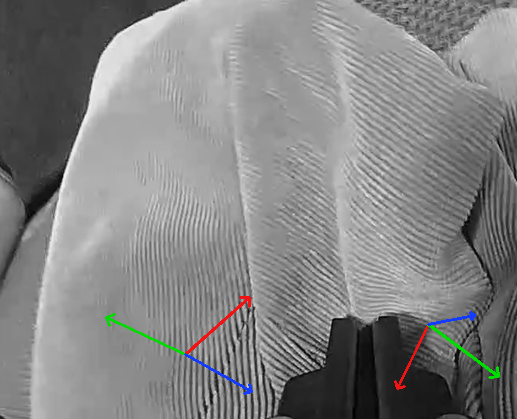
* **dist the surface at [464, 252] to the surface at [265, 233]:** 0.051m
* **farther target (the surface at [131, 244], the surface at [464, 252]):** The surface at [131, 244]
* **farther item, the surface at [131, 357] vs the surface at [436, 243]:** The surface at [131, 357]
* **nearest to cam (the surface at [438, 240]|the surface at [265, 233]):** The surface at [438, 240]
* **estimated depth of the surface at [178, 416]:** 0.120m
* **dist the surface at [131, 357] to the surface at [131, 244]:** 0.036m
